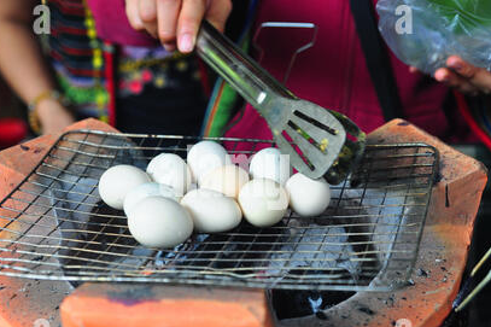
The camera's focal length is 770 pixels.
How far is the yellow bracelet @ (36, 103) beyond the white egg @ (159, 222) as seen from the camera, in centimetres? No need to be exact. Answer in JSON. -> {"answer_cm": 40}
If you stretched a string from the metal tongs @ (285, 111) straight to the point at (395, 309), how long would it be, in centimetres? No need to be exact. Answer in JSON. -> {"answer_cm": 18}
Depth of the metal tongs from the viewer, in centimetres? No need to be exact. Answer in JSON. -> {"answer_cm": 61}
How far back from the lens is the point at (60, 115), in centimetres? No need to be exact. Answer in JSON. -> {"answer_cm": 98}
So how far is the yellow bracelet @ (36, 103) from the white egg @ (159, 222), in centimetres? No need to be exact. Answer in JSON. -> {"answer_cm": 47}
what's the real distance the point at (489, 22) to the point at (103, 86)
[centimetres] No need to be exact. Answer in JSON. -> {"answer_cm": 47}
